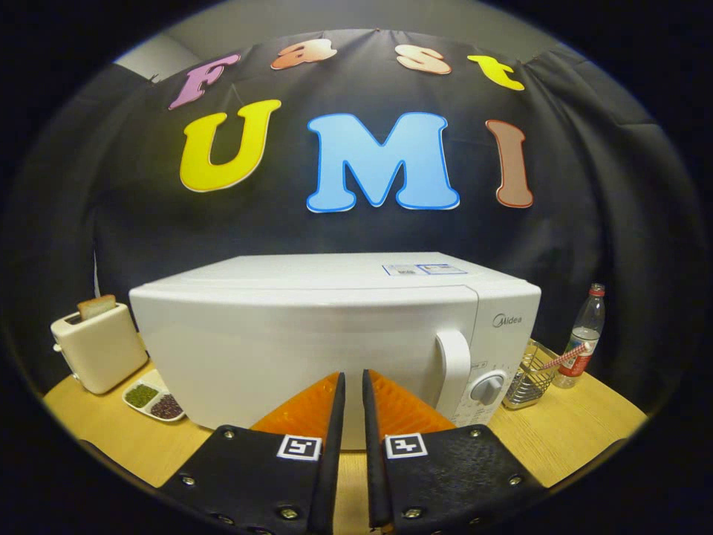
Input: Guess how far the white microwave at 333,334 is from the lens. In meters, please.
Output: The depth is 0.167 m.
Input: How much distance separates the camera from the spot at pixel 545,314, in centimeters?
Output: It's roughly 54.7 cm from the lens.
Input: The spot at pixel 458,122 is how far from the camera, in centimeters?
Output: I'd estimate 48.2 cm.
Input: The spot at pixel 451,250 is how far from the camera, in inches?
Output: Around 21.0 in.
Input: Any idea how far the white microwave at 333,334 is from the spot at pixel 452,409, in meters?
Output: approx 0.125 m
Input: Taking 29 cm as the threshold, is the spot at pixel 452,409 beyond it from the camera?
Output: No
